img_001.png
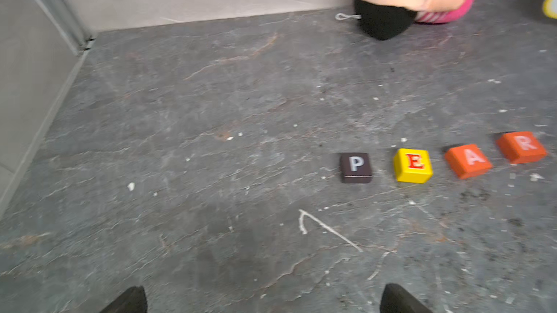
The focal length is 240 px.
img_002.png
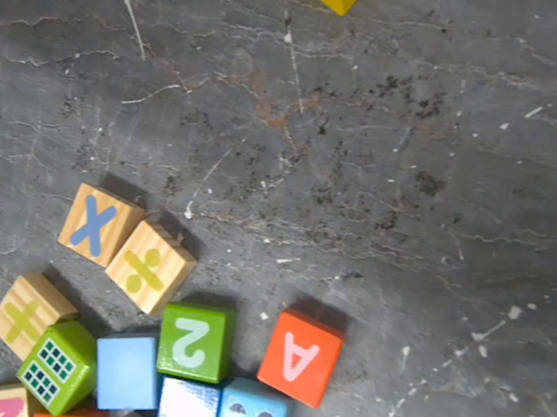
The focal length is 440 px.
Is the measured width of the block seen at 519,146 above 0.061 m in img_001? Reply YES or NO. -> NO
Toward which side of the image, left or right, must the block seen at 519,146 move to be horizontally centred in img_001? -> left
